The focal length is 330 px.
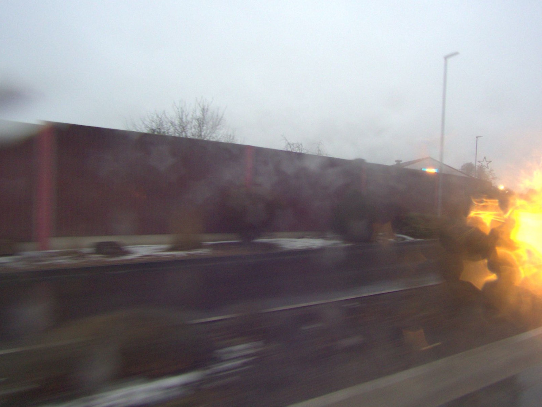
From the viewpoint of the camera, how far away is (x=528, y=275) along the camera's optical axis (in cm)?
651

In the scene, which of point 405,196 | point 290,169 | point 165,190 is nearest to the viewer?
point 165,190

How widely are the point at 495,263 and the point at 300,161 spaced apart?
30.7 ft

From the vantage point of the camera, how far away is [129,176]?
32.9ft

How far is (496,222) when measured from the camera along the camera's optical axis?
4.40 m

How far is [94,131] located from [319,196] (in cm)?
836

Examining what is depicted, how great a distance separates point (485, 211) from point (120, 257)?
733 cm

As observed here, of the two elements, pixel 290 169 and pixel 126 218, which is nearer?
pixel 126 218

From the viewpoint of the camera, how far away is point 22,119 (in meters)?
8.76

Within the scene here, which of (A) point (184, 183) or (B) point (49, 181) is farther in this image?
(A) point (184, 183)

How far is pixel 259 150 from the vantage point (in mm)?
12139

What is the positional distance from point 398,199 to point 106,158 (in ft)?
43.4

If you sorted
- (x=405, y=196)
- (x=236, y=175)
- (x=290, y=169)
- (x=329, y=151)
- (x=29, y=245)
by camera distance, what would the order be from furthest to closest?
(x=405, y=196) > (x=329, y=151) > (x=290, y=169) > (x=236, y=175) > (x=29, y=245)

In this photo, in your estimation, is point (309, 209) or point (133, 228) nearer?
point (133, 228)

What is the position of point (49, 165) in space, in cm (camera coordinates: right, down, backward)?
(-594, -98, -906)

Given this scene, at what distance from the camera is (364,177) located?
15.4 m

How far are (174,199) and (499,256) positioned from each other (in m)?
8.84

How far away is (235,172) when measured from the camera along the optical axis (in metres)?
11.7

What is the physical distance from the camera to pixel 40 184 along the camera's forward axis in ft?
29.6

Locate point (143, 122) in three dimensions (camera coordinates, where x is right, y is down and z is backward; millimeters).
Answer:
(-3824, -2347, -10121)

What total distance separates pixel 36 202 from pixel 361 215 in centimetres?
1009

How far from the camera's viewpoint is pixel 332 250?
1075 cm

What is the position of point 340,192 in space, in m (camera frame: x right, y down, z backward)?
(3.03, -0.45, -14.43)
